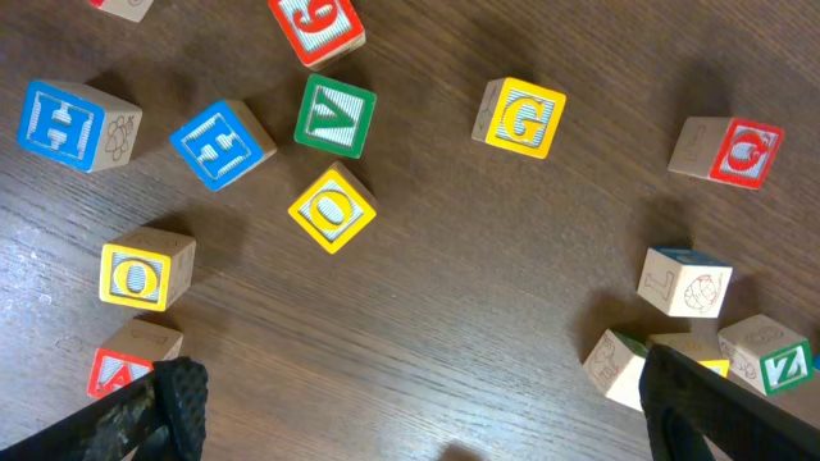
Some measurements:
Prompt: Does the end effector need a leftward or rightward shift to align with the yellow cube at (335, 209)? Reply in plain English.
Response: Measured against the claw, the yellow cube at (335, 209) lies left.

Prompt: Is the block at (78, 122) rightward of where the gripper currently is? (yes/no)
Response: no

Prompt: For alignment with the blue-faced cube at (223, 142), what lateral step should the arm take, in cm? Reply in plain English.
Response: The arm's lateral step to align the jaws with the blue-faced cube at (223, 142) is 8.1 cm to the left.

Prompt: Is the blue-faced cube at (223, 142) beyond where the jaws end up after a 30 cm advance along their pointing direction? (yes/no)
Response: no

